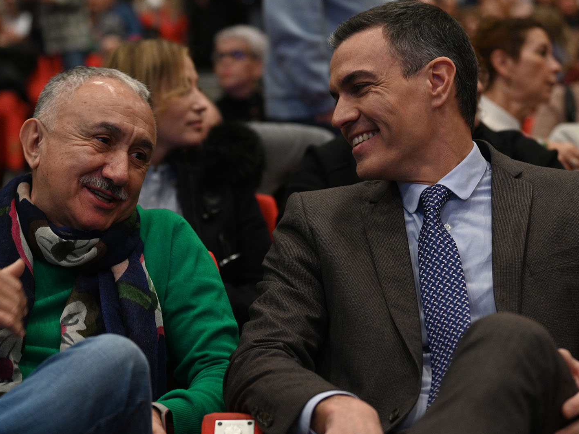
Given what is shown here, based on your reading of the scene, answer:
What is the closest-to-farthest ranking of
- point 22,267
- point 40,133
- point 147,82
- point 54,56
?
point 22,267, point 40,133, point 147,82, point 54,56

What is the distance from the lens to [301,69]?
3.57m

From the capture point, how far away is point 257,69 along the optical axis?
5102 millimetres

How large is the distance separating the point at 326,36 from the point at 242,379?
2.26 metres

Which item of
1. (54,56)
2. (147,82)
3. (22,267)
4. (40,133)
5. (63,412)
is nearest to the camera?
(63,412)

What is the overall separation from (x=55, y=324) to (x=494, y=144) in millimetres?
1517

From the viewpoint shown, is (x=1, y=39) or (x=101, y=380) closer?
(x=101, y=380)

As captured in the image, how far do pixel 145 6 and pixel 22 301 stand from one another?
8.83m

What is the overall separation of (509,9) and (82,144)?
628cm

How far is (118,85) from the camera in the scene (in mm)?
1990

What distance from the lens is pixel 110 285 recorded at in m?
1.88

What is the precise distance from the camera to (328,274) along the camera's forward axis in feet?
6.07

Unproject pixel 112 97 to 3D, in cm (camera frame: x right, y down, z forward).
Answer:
(-41, -28, 196)

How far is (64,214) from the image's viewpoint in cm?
194

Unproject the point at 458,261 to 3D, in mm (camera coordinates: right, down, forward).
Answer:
(358, 95, 1814)

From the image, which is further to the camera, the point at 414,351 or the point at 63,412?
the point at 414,351

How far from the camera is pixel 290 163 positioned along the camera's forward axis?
3324 millimetres

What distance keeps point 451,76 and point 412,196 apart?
0.98ft

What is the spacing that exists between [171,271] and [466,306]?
694mm

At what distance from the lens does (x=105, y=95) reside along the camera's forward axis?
6.40 feet

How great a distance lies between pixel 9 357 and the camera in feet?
5.72

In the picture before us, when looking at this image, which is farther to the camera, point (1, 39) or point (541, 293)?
point (1, 39)

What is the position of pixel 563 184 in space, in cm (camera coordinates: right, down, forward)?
(60, -7, 190)
